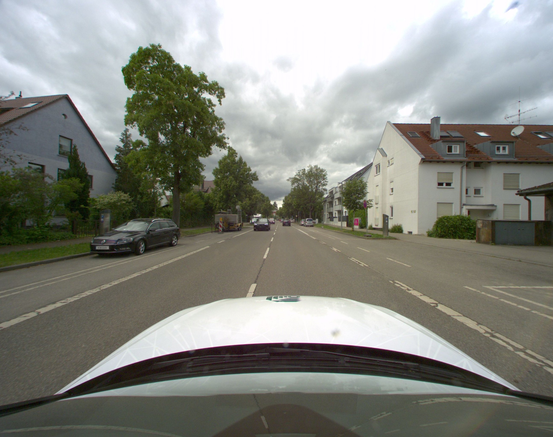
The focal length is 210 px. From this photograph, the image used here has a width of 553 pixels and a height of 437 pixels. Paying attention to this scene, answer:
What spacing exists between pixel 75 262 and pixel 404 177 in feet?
80.1

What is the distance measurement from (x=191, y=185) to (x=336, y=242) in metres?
13.3

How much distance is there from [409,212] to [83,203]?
93.7 ft

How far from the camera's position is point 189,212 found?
88.0ft

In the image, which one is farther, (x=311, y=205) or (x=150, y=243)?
(x=311, y=205)

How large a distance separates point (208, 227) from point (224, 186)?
23.8ft

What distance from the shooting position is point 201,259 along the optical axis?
781 centimetres

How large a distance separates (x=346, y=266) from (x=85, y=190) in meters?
21.2

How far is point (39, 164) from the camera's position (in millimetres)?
17380

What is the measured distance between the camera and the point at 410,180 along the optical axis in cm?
1973

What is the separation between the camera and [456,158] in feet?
59.7

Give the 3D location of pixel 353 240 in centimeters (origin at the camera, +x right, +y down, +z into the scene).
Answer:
(528, 165, 1493)

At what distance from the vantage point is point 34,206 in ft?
36.5

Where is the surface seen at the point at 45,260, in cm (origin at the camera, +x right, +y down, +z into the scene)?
(-795, 143, 700)

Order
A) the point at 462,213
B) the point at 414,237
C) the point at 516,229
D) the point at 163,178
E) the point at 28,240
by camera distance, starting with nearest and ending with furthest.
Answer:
the point at 28,240 → the point at 516,229 → the point at 414,237 → the point at 462,213 → the point at 163,178

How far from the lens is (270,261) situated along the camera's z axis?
7.50 m

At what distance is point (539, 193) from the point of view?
11183 millimetres

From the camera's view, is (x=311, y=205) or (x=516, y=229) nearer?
(x=516, y=229)

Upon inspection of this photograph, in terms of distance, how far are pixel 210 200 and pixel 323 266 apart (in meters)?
29.0

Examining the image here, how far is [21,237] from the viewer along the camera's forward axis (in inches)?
394

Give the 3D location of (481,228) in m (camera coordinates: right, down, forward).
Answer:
(11.56, 0.64, 11.92)

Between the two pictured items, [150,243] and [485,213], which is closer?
[150,243]

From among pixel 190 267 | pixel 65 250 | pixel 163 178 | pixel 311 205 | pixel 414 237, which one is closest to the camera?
pixel 190 267
